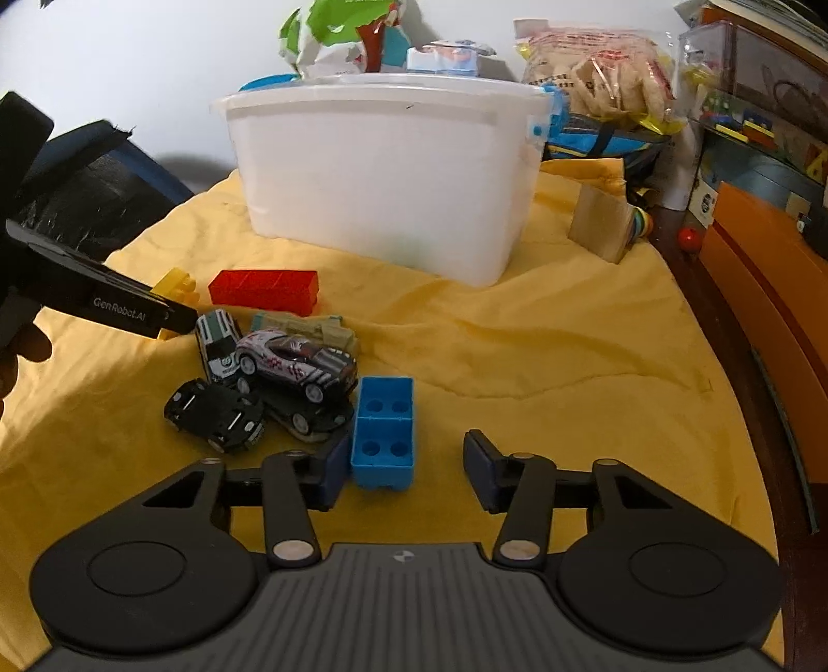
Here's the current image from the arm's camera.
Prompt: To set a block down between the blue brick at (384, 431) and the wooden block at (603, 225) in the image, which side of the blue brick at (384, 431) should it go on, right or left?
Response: Right

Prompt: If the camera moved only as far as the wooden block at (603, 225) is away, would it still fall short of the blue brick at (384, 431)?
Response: No

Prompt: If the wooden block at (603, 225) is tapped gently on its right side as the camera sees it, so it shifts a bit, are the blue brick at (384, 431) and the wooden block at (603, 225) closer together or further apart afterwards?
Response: Closer together

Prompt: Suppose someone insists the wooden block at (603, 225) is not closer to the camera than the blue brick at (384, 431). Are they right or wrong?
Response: Right

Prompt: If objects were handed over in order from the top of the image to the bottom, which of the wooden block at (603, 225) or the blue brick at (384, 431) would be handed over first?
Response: The wooden block

